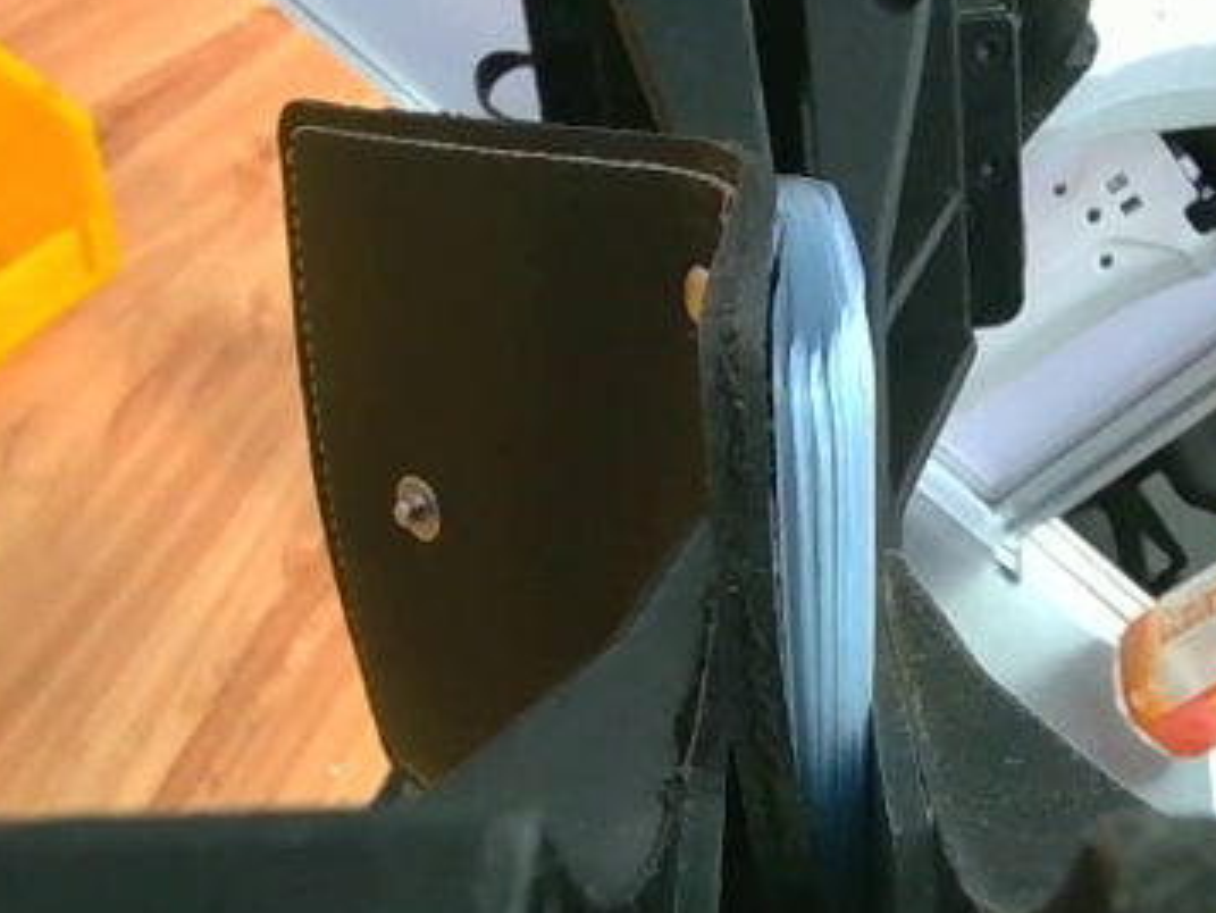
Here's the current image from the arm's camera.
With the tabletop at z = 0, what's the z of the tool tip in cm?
The tips are 39.7 centimetres up.

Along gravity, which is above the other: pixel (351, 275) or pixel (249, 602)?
Pixel (351, 275) is higher.

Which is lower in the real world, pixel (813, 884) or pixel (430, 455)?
It's pixel (430, 455).

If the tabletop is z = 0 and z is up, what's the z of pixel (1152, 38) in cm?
Its height is 39.5 centimetres.

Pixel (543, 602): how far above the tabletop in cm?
Its height is 35.6 centimetres.

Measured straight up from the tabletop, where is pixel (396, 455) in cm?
It's 35.0 centimetres up.

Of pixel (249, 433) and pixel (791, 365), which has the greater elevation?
It's pixel (791, 365).

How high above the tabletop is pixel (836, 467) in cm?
Its height is 42.7 centimetres.

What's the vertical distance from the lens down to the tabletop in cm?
It's 48.3 centimetres up.

